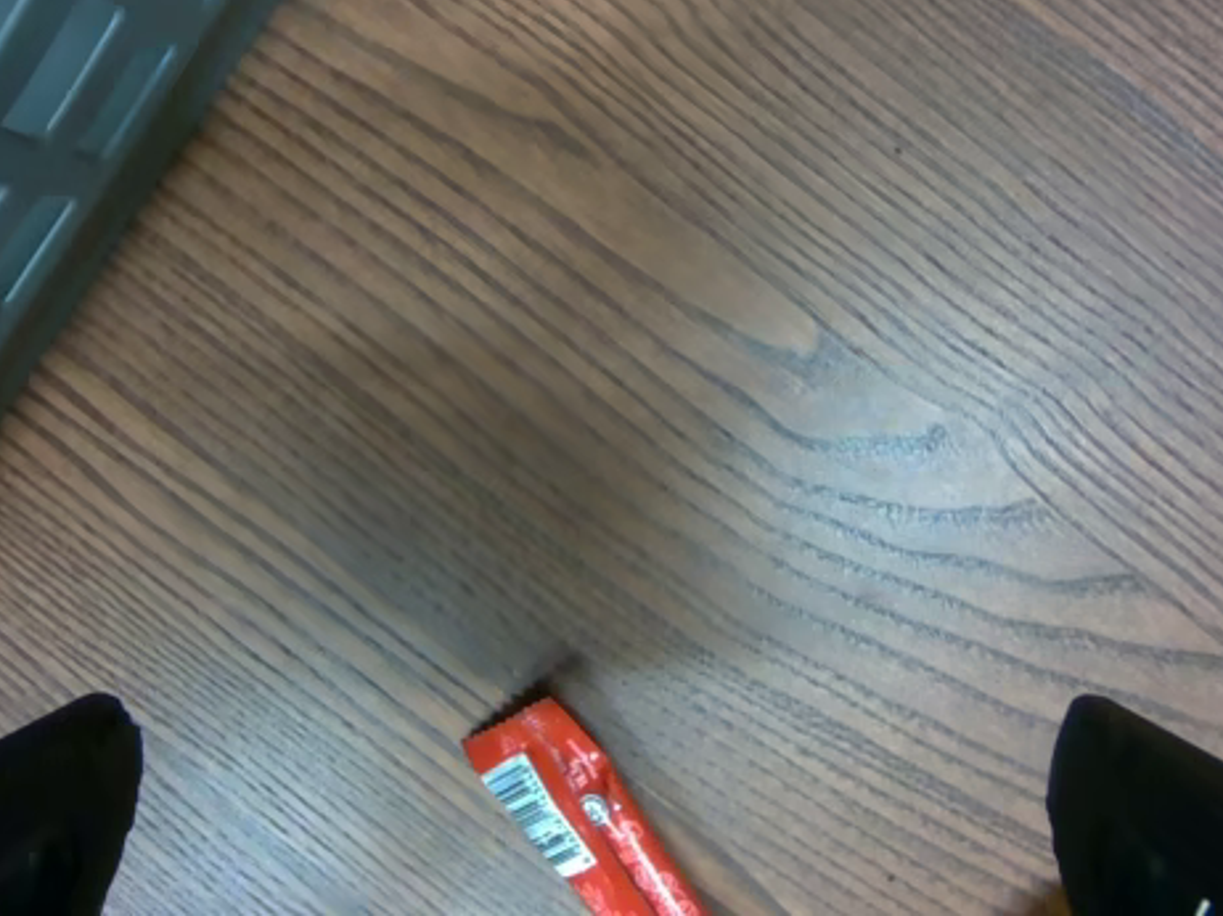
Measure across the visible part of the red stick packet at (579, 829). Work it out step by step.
Actual size ≈ 2.6 cm
Edge pixels: (546, 856), (627, 791)
Size in the image = √((627 − 546)² + (856 − 791)²) = 104 px
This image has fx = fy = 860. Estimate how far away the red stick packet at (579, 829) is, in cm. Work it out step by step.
Distance from the camera = focal length × actual size / size in the image = 860 × 2.6 / 104 = 21.5 cm
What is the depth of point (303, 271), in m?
0.220
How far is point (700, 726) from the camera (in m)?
0.227
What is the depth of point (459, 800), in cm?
23.0
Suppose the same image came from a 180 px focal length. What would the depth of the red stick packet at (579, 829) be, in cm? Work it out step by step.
Distance from the camera = focal length × actual size / size in the image = 180 × 2.6 / 104 = 4.5 cm
